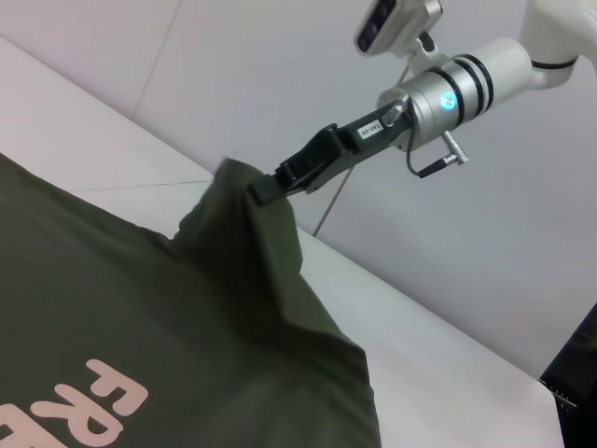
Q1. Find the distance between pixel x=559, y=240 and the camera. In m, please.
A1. 0.782 metres

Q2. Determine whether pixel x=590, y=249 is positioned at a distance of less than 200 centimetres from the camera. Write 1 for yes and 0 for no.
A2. 1

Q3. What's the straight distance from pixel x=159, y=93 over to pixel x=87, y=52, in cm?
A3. 15.8 centimetres

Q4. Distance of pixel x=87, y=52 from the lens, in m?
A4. 0.993 metres

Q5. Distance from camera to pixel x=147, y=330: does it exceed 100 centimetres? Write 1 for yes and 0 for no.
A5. 0

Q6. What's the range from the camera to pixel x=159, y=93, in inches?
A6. 37.7 inches

